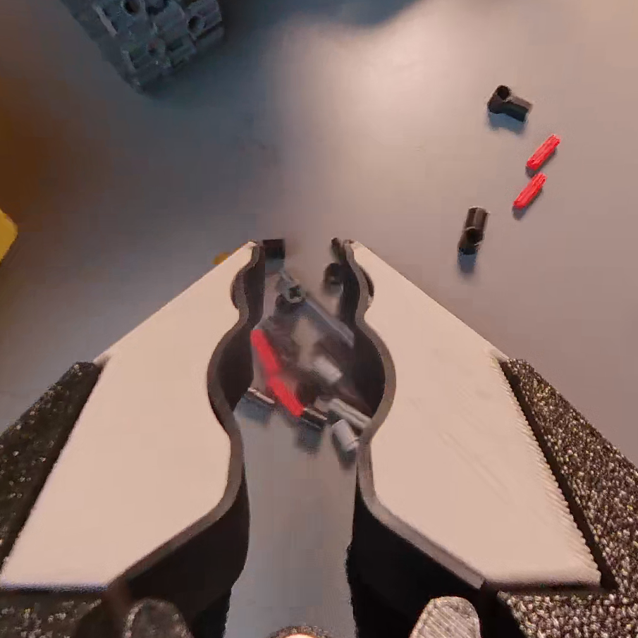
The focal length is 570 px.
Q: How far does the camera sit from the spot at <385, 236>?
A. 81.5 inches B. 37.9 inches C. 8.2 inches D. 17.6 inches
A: C
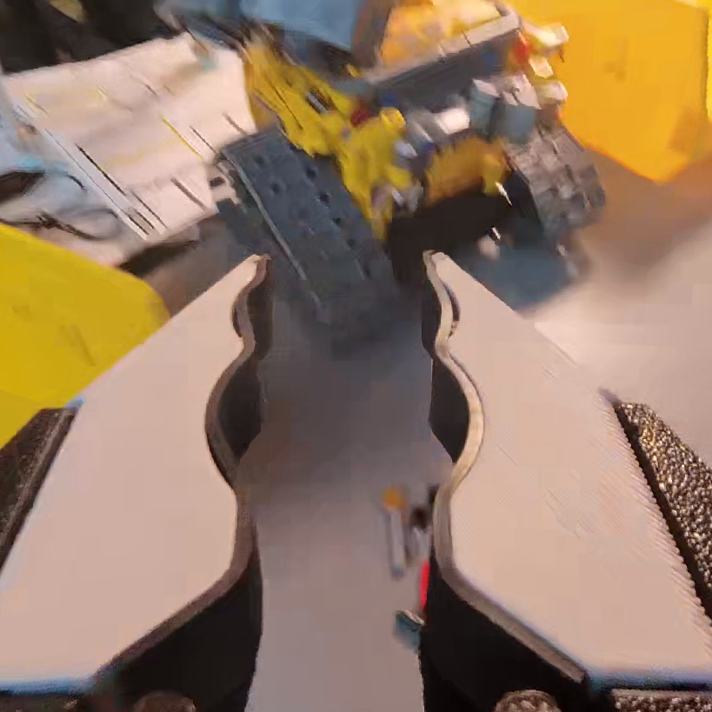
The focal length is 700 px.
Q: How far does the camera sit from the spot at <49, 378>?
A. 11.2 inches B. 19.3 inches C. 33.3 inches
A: A
